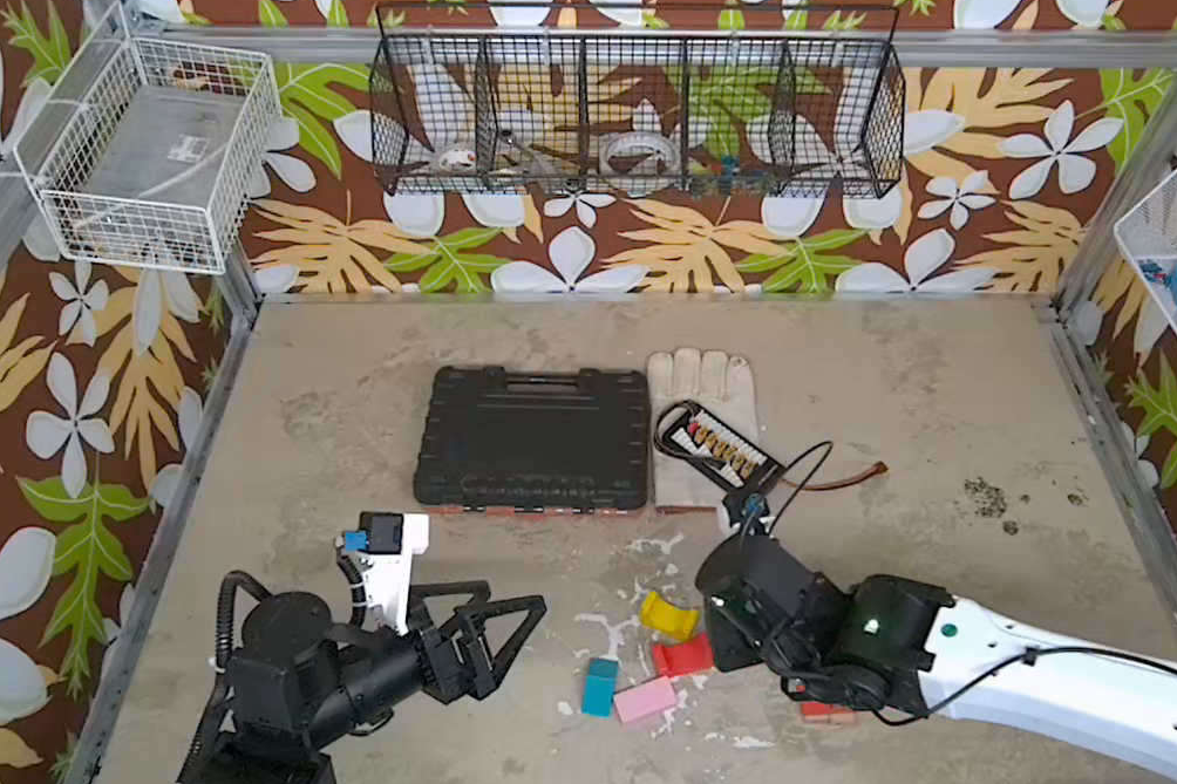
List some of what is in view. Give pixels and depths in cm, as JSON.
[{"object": "pink block", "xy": [651, 697], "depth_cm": 86.7}, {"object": "teal block", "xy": [597, 699], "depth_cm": 86.9}, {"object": "black red tool case", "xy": [489, 441], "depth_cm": 101.2}, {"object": "black wire basket", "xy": [485, 97], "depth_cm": 98.0}, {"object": "black charging board", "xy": [750, 472], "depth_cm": 101.3}, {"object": "beige work glove", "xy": [725, 382], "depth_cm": 111.4}]
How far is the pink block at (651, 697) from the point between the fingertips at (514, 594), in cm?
23.8
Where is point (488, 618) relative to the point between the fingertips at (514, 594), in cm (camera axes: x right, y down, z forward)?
-0.9, -0.3, -8.2
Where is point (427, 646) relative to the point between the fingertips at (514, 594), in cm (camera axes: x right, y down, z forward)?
-5.2, 1.5, -9.3
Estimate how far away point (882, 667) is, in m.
0.54
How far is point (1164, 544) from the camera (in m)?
1.03
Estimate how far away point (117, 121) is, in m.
0.89
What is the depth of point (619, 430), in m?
1.03
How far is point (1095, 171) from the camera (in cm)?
110.2
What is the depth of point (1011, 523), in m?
1.00
